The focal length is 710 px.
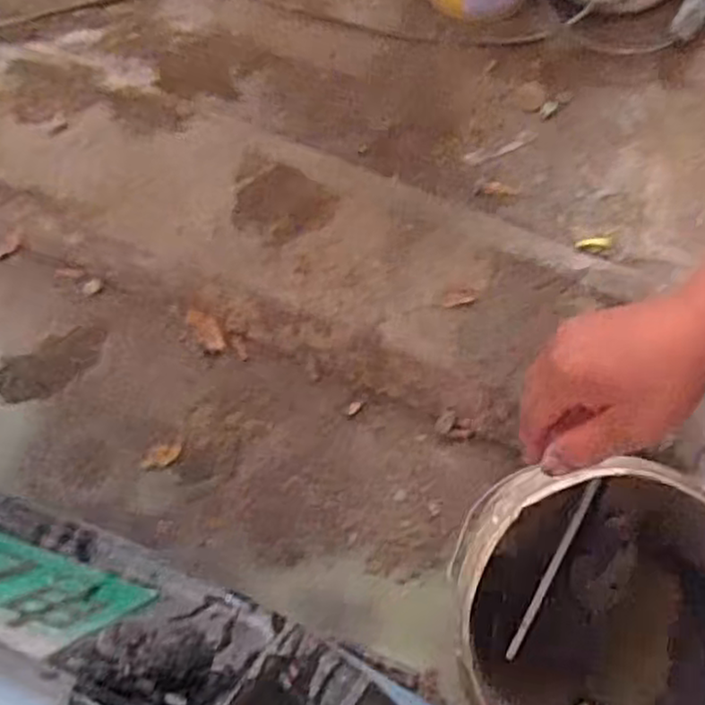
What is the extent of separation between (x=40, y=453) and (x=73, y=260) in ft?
0.769

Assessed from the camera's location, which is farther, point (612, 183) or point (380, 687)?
point (612, 183)

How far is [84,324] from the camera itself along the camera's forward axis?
0.986 metres

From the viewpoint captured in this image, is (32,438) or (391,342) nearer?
(391,342)

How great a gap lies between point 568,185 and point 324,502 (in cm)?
50.7

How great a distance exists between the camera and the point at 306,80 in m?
0.983

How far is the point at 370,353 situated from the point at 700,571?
17.49 inches

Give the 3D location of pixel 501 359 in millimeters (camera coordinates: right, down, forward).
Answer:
(187, 6, 861)

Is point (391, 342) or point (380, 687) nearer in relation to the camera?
point (380, 687)

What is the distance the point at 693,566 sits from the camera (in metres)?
0.735

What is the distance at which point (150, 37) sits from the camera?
104.4 cm

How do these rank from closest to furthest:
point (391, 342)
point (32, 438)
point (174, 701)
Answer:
point (174, 701)
point (391, 342)
point (32, 438)

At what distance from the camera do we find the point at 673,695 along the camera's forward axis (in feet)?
2.188

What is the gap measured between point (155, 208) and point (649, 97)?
0.676 meters

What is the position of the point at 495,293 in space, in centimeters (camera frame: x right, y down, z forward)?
(18.2, -7.6, 86.3)

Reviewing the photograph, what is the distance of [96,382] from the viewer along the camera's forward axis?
0.979 m

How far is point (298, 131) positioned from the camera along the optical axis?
0.962m

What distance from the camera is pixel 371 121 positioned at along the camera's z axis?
956 millimetres

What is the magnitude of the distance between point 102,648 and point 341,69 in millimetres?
796

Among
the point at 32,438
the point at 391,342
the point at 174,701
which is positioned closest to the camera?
the point at 174,701

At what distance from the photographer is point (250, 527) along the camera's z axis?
91.5 cm

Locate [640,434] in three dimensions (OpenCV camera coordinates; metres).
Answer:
(0.173, 0.049, 0.408)

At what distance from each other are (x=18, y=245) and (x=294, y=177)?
351mm
